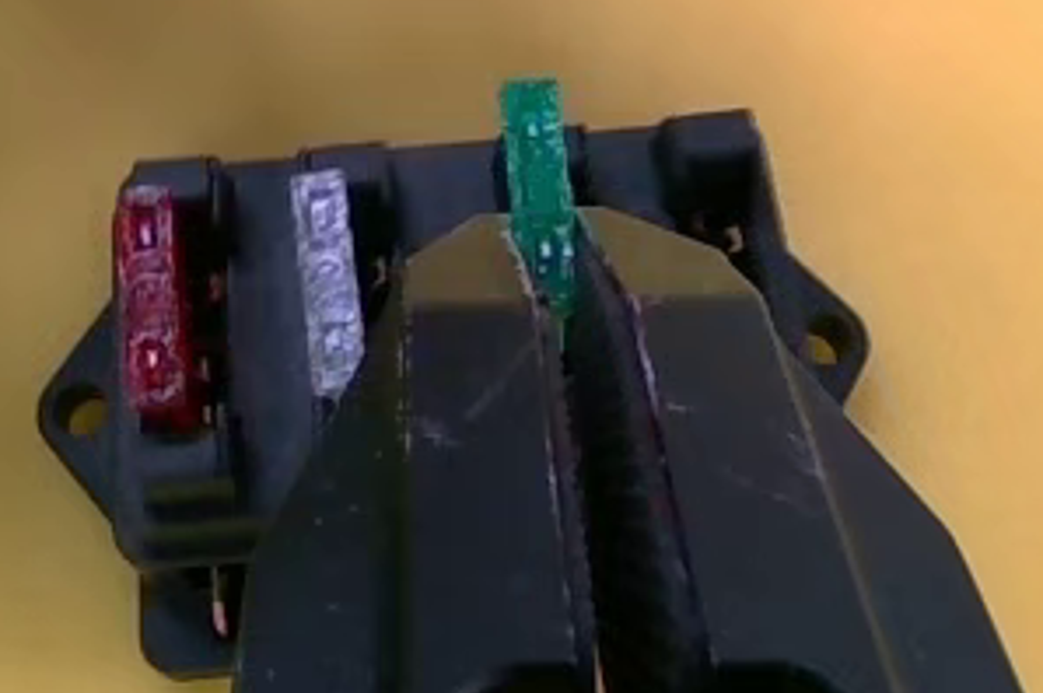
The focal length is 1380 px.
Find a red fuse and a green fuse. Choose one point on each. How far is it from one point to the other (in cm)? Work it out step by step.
Red fuse: at (162, 379), depth: about 12.4 cm
Green fuse: at (544, 215), depth: about 10.2 cm
Gap across the image: about 3.6 cm
Depth gap = 12.4 - 10.2 = 2.2 cm
Total distance = sqrt(gap across the image^2 + depth gap^2) = sqrt(3.6^2 + 2.2^2) = 4.2 cm
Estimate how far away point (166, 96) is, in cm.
16.2
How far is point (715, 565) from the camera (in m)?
0.062
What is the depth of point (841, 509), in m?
0.066
